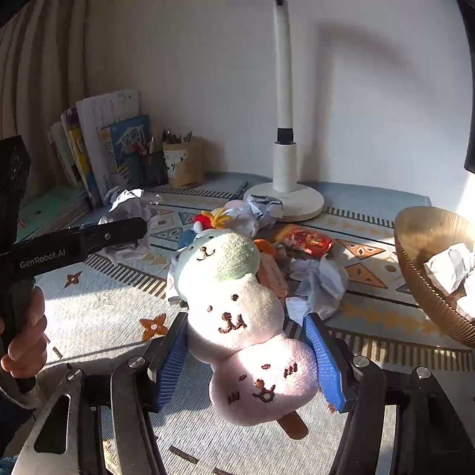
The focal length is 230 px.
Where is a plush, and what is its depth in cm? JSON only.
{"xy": [264, 371], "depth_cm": 8.9}
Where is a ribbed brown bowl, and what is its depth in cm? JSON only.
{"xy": [426, 231], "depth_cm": 28.5}
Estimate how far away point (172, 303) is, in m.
0.26
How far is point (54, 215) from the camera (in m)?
0.41
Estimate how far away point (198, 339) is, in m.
0.10
